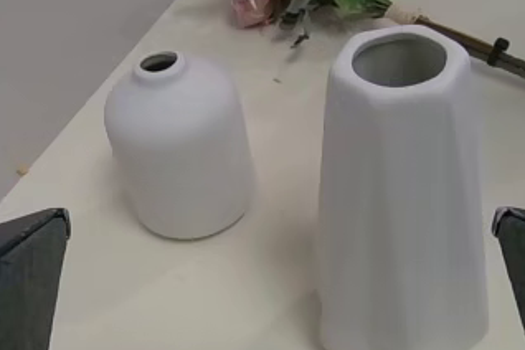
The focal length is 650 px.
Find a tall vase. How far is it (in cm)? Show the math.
Location: (403, 228)
Opposite edges: (320, 206), (480, 202)
Apparent span = sqrt((480 - 320)**2 + (206 - 202)**2) = 160 px
Physical span ~ 5.2 cm
Depth = focal length * physical span / apparent span = 650 * 5.2 / 160 = 21.1 cm
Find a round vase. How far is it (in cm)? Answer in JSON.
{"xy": [175, 129], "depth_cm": 27.6}
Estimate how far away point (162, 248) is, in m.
0.33
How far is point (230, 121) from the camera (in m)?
0.29
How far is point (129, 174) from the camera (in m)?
0.31
